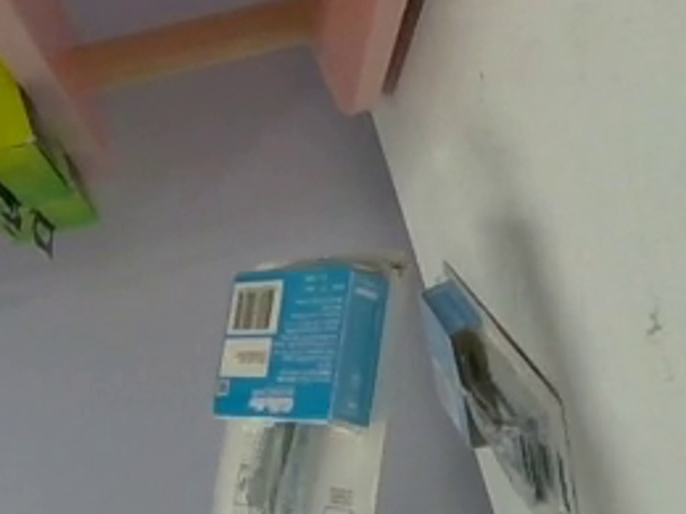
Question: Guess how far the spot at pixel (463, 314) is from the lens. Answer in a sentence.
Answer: In camera coordinates, the spot at pixel (463, 314) has a depth of 60.7 cm.

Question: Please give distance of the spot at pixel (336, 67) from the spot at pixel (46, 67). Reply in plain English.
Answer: Straight-line distance, the spot at pixel (336, 67) to the spot at pixel (46, 67): 22.8 cm.

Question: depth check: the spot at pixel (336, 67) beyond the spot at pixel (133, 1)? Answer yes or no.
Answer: no

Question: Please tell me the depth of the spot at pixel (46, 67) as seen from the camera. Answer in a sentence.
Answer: The photo places the spot at pixel (46, 67) at a depth of 48.1 cm.

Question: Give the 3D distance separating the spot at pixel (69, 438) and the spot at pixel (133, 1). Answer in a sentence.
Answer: Going straight from the spot at pixel (69, 438) to the spot at pixel (133, 1) covers 31.4 cm.

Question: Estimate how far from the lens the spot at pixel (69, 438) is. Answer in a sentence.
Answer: The camera is separated from the spot at pixel (69, 438) by 76.1 cm.

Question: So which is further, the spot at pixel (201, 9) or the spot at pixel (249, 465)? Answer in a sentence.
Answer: Of the spot at pixel (201, 9) and the spot at pixel (249, 465), the one sitting further away is the spot at pixel (201, 9).

